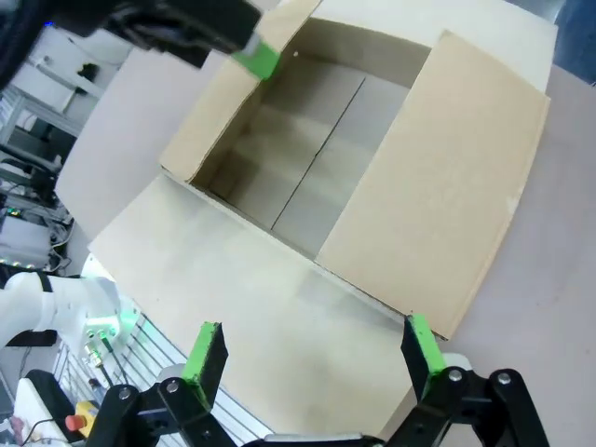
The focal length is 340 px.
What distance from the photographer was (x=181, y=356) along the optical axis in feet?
1.931

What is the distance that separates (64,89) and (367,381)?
3.270 meters

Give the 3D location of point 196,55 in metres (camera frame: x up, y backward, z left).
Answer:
(0.148, -0.250, 0.089)

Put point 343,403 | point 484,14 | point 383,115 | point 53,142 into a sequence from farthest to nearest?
point 53,142 > point 383,115 > point 484,14 > point 343,403

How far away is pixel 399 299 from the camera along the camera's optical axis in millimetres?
239

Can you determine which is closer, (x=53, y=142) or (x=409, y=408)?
(x=409, y=408)

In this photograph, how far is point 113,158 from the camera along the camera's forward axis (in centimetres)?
55.5

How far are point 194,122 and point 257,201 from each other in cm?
14.5

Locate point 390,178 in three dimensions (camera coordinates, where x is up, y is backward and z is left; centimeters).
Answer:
(3.9, -24.7, -6.6)

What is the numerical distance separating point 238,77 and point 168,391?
0.952ft

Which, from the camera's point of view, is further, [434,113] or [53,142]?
[53,142]

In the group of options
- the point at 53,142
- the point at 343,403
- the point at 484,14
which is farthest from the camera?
the point at 53,142

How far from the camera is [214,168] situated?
453 millimetres

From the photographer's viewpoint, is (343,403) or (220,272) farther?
(220,272)

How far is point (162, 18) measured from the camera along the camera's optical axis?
0.157 meters

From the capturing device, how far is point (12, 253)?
1.575 meters

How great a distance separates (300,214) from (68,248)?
83.91 inches

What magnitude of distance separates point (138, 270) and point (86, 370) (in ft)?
1.962

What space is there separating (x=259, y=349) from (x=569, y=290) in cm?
33.3

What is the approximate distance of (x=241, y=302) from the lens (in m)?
0.281

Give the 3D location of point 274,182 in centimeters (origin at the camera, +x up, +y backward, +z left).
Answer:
(6.1, -42.8, 3.6)

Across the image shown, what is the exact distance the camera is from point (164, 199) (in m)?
0.350

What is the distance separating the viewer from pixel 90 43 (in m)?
2.327
